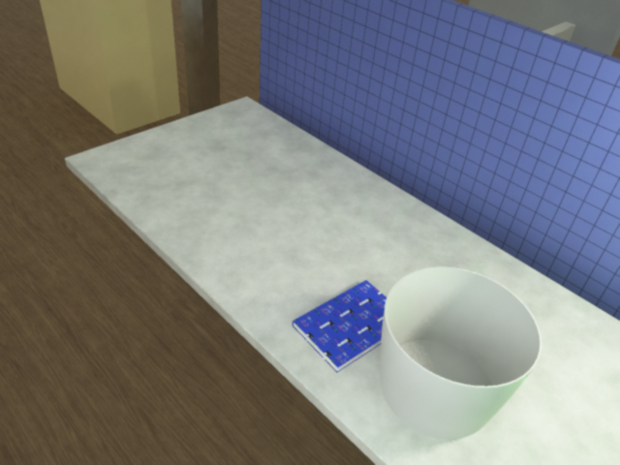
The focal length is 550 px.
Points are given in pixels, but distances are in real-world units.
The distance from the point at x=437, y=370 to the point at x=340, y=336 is 19.0 centimetres.
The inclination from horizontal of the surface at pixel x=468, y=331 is 82 deg.
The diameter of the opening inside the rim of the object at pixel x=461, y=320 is 24.5 centimetres.
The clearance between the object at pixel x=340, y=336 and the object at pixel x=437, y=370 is 2.3 centimetres.
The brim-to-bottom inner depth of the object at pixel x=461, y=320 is 17.6 centimetres.
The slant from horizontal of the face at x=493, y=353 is 82 deg.
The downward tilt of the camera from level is 40 deg.
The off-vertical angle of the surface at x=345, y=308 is 90 deg.
